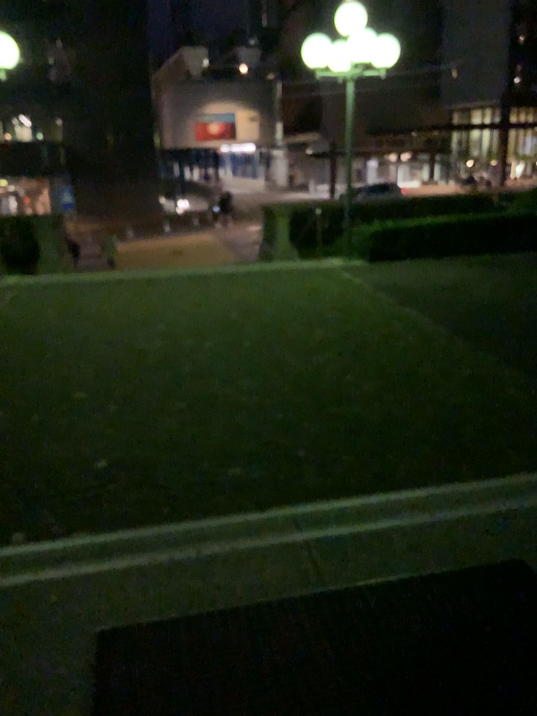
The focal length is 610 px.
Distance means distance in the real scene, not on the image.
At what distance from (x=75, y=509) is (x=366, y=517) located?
5.65 feet

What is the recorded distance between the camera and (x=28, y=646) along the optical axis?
6.39 ft

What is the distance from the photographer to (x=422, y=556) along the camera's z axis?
2.31 meters

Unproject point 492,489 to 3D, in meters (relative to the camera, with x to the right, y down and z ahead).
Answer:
(1.04, 0.65, 2.81)

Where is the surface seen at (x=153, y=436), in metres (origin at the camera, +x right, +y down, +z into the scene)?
(-0.81, 0.62, 4.36)

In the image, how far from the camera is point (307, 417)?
15.1 ft

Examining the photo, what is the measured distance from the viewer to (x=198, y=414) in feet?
15.5

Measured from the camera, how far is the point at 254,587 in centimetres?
217

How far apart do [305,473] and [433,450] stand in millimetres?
899

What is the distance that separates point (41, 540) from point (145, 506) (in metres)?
0.59

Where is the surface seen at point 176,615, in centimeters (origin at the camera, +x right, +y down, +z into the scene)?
(-31, 90, 205)

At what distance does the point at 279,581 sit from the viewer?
219cm

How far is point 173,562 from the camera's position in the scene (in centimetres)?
233

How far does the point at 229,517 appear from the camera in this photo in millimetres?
2812

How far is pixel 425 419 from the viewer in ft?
14.6
